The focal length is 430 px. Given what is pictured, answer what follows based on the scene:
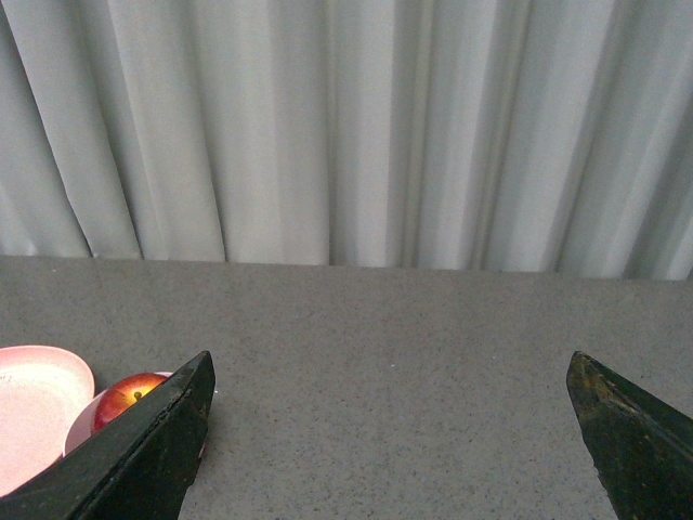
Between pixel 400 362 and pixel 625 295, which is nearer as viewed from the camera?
pixel 400 362

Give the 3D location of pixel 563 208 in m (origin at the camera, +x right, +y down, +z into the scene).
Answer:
(0.336, -0.088, 0.666)

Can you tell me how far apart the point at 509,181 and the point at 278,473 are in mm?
532

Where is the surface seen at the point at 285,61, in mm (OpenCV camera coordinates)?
(-79, -263, 552)

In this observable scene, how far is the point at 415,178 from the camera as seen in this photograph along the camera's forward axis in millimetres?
672

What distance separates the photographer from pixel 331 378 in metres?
0.493

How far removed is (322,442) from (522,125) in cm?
51.5

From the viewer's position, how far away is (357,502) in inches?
14.52

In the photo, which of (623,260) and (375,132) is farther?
(623,260)

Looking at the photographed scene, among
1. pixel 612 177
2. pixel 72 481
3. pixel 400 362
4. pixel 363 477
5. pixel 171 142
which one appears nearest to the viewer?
pixel 72 481

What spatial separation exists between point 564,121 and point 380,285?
1.142 feet

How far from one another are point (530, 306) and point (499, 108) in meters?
0.286

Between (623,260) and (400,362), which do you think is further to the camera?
(623,260)

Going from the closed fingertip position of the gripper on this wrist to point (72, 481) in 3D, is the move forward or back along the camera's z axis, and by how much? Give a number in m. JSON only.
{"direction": "back", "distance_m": 0.039}

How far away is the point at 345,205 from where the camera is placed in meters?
0.684

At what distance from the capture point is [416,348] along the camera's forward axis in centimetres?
53.7

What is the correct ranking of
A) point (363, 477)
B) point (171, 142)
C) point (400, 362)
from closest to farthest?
point (363, 477) → point (400, 362) → point (171, 142)

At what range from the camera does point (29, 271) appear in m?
0.701

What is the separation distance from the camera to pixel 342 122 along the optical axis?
24.40 inches

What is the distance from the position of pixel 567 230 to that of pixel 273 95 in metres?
0.513

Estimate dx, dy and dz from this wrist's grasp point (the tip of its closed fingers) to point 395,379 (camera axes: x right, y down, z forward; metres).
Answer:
(0.048, 0.108, 0.391)

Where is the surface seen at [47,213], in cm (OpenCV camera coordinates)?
(-47.7, -8.2, 67.9)

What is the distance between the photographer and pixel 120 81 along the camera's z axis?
579mm

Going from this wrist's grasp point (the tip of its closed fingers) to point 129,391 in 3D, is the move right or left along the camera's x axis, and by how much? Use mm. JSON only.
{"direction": "left", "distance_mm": 203}

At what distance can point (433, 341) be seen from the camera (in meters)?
0.547

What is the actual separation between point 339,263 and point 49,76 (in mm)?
484

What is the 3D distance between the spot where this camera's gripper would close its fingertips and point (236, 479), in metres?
0.350
